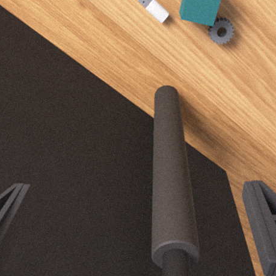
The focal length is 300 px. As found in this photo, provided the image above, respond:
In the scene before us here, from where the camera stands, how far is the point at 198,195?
983mm

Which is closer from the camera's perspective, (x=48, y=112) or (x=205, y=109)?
(x=48, y=112)

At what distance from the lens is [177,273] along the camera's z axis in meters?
0.50

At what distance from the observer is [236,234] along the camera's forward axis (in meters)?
0.97

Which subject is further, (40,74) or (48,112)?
(40,74)

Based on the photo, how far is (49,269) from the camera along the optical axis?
0.50 m

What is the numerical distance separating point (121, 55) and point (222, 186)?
24.24 inches

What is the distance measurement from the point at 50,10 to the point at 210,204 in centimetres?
80.0

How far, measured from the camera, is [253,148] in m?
1.21

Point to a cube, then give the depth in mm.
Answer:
(200,7), 303 mm

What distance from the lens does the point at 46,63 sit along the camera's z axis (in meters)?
0.91

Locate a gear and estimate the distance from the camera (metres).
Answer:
(223, 35), 0.340 metres

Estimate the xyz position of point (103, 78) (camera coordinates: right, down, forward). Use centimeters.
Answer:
(-12.1, -20.9, 107.8)

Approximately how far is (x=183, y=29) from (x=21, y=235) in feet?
1.33

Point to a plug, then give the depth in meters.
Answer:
(153, 7), 0.330 meters

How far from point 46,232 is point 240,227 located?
72.1cm

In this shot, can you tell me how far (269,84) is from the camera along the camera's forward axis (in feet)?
1.25

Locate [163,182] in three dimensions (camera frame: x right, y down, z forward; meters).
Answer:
(0.057, 0.099, 0.665)

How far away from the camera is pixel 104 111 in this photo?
945 mm

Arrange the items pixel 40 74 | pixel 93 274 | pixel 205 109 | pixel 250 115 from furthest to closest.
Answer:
pixel 205 109
pixel 40 74
pixel 93 274
pixel 250 115
